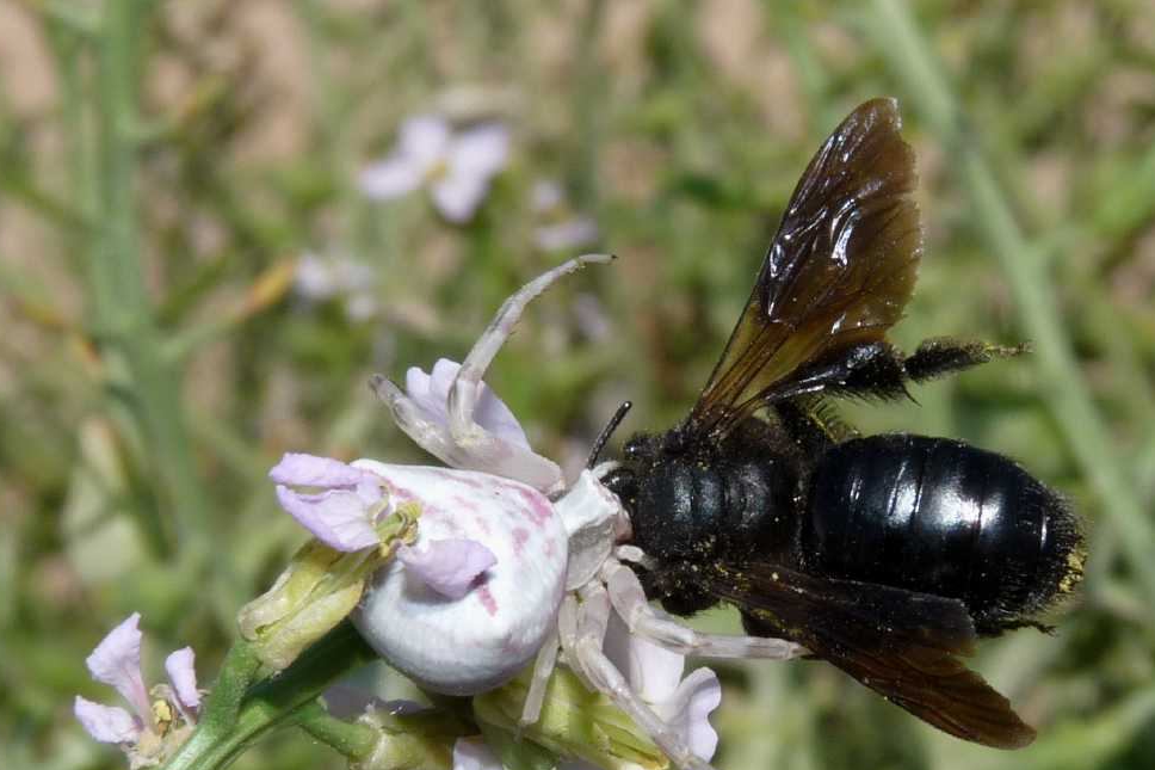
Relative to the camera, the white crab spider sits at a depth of 12.2cm.
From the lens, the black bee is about 13.3cm away.
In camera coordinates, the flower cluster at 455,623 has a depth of 10.9cm.
